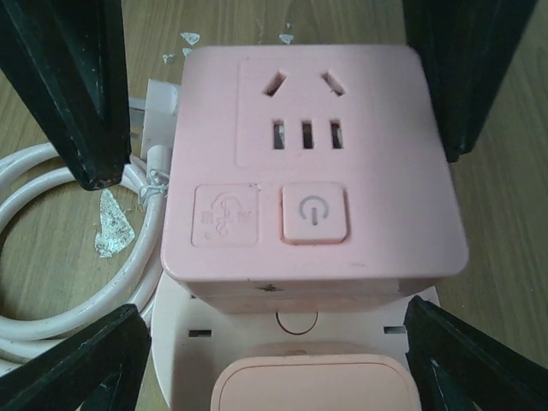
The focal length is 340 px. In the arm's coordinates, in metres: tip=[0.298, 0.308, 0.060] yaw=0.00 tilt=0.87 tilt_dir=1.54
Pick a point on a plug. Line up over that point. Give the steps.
Plug: at (312, 200)
Going straight down, the gripper lands at: (277, 321)
Error right in the picture ≈ 0.006 m
Error up in the picture ≈ 0.019 m
Picture right, in the arm's axes = (cos(yaw), sin(yaw)) = (cos(0.00), sin(0.00)) = (1.000, 0.000)
Picture up, in the arm's axes = (-sin(yaw), cos(yaw)) = (0.000, 1.000)
Move = error right × picture right + error up × picture up = 0.006 × (1.000, 0.000) + 0.019 × (0.000, 1.000) = (0.006, 0.019) m
New position = tip + move = (0.298, 0.308) + (0.006, 0.019) = (0.304, 0.327) m
Distance to move = √(0.006² + 0.019²) = 0.01992 m
Lined up already (within 0.02 m)? 0.01992 < 0.02, so yes
